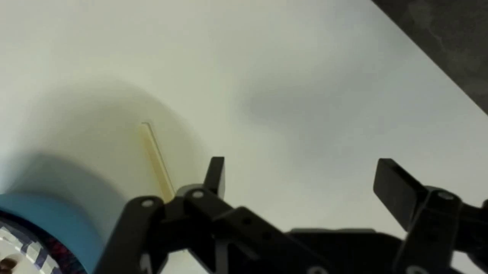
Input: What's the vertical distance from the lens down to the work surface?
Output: roughly 249 mm
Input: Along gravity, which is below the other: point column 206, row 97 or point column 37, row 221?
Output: point column 206, row 97
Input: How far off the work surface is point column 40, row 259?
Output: roughly 79 mm
